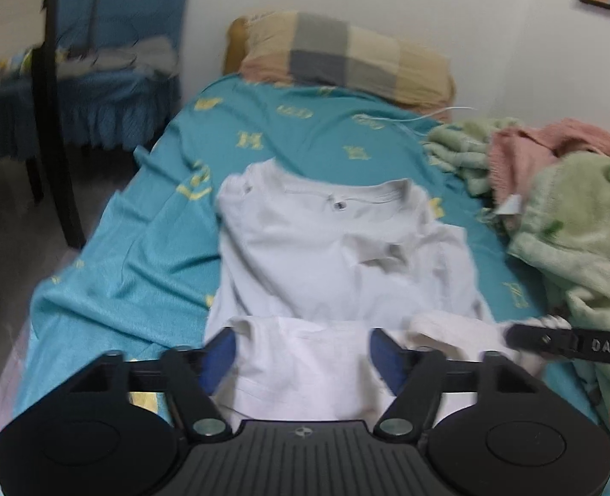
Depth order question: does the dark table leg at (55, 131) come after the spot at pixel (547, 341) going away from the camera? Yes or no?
Yes.
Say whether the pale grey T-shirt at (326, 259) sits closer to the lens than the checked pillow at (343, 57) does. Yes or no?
Yes.
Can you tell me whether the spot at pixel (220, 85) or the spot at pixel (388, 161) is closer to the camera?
The spot at pixel (388, 161) is closest.
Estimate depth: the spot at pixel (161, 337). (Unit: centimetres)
21.4 cm, roughly.
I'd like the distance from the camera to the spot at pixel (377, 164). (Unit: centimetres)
About 54.6 cm.
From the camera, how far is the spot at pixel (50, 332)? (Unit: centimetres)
Roughly 21.1 cm from the viewpoint.
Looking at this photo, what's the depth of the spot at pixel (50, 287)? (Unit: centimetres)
It's about 21.9 cm away.
